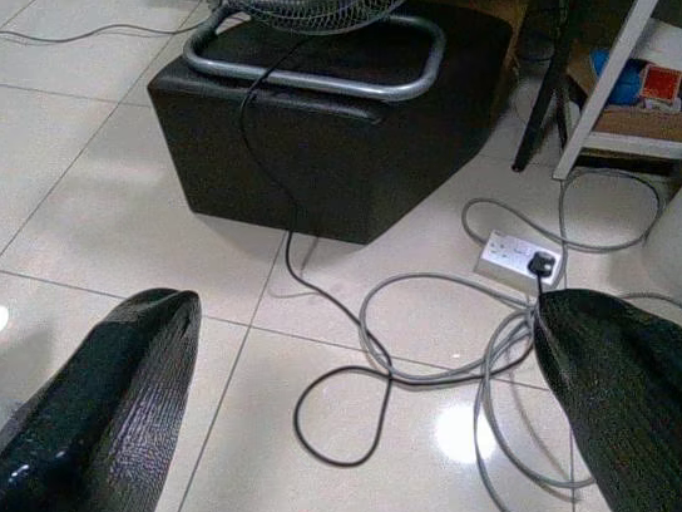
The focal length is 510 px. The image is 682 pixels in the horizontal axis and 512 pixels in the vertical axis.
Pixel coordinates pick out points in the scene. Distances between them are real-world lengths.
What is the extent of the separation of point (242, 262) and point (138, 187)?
1.047 ft

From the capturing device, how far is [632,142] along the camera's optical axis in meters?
0.959

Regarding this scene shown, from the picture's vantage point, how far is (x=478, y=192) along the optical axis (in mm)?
1037

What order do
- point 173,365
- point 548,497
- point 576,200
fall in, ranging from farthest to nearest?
point 576,200 → point 548,497 → point 173,365

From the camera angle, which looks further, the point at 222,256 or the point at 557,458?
the point at 222,256

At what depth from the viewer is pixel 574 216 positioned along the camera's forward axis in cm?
99.4

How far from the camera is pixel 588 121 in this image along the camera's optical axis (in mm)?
936

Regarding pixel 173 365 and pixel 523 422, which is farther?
pixel 523 422

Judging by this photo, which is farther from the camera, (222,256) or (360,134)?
(222,256)

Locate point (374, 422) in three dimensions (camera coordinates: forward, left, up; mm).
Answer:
(770, -50, -252)

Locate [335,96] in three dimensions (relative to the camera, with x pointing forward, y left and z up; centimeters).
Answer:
(74.6, 0.9, 23.2)

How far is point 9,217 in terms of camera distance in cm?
103.1

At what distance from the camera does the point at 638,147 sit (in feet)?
3.150

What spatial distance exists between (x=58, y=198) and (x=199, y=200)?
0.328m

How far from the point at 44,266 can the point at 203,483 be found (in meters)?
0.530

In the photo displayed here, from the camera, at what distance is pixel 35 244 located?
987mm

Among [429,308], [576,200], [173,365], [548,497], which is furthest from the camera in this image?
[576,200]

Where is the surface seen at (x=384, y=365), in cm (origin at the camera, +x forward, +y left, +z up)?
(82.2, -6.9, -17.7)

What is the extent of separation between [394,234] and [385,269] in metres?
0.083

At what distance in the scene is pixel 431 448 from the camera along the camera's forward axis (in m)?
0.745

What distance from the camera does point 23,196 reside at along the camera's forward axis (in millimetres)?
1067

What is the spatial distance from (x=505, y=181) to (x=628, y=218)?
23.7 centimetres
